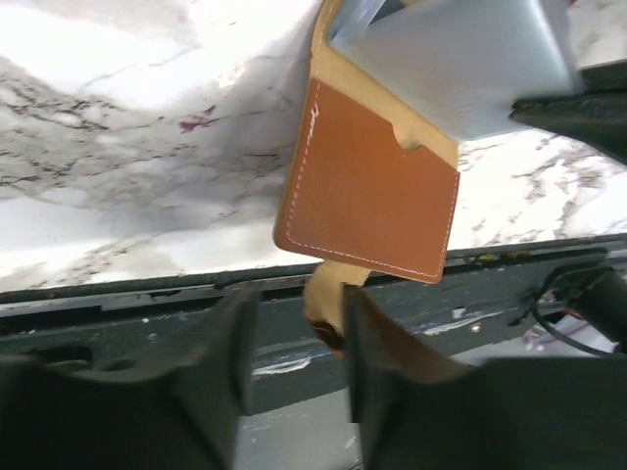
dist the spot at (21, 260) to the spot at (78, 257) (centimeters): 1.8
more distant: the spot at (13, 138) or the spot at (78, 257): spot at (78, 257)
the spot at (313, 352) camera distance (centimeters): 27.6
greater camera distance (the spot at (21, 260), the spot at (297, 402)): spot at (297, 402)
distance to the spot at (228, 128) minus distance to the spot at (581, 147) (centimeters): -12.0
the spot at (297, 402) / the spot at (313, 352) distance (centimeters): 6.7
